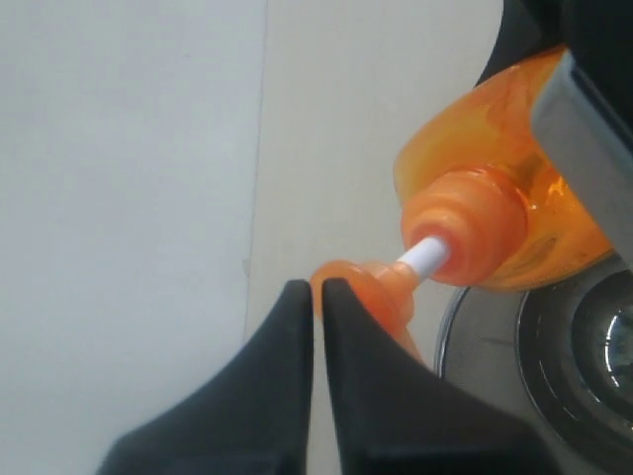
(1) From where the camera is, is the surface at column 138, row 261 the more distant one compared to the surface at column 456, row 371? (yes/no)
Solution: yes
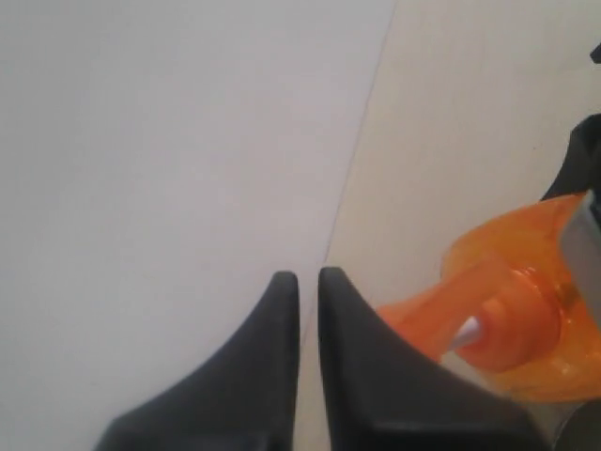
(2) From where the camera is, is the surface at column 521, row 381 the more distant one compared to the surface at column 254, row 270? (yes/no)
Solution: no
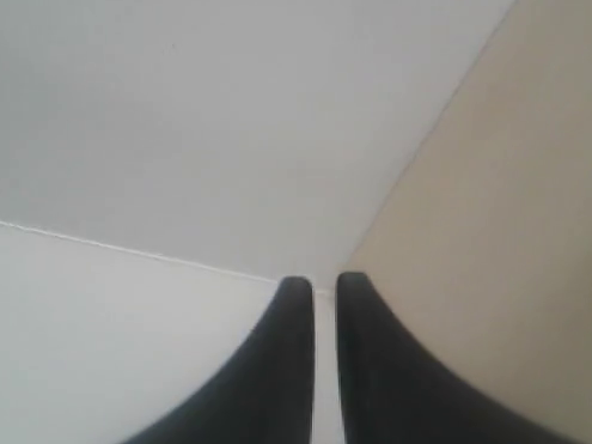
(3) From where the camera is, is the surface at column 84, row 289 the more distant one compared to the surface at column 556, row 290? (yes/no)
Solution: yes
